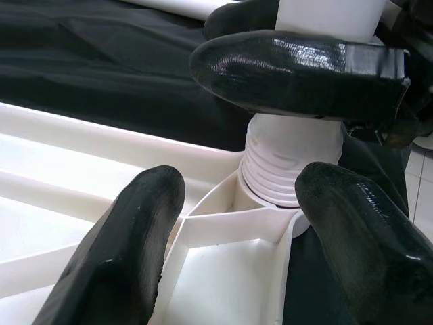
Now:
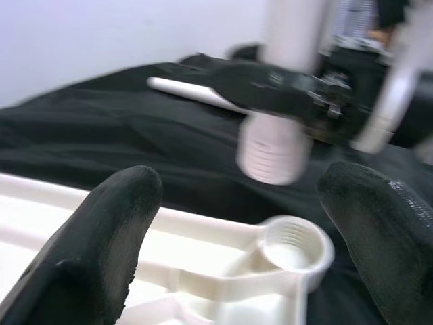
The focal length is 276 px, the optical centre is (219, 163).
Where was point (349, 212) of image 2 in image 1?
on the gripper
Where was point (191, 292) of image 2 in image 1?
hidden
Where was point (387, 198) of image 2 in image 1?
on the gripper
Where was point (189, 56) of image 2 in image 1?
out of view
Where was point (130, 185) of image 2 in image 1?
on the gripper
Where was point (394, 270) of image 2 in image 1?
on the gripper
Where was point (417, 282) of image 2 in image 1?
on the gripper
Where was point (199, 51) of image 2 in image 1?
out of view
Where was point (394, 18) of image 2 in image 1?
out of view
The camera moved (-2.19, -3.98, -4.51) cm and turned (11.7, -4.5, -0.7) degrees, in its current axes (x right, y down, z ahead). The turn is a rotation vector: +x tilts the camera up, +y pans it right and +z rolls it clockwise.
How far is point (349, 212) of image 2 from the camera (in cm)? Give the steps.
Match in image 1: it moves with the camera, so can't triangulate
Estimated depth ≈ 8.3 cm
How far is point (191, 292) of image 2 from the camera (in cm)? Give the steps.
Match in image 1: hidden, so can't triangulate
Estimated depth ≈ 20.7 cm
